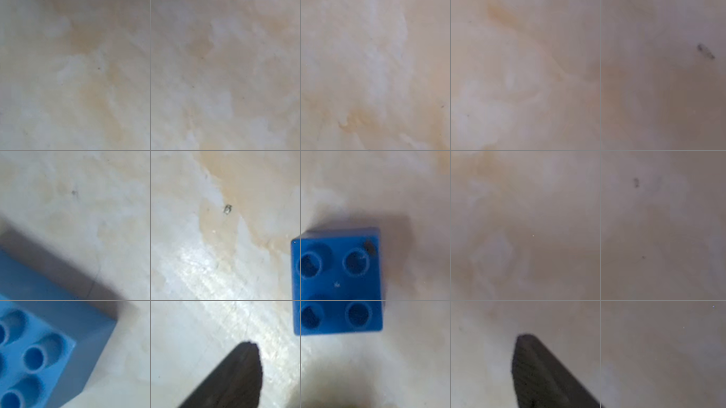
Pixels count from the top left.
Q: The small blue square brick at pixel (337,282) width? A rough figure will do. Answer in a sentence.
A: The width across the small blue square brick at pixel (337,282) works out to 31 mm.
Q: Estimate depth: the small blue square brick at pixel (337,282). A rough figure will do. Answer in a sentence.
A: The small blue square brick at pixel (337,282) is at a depth of 125 mm.
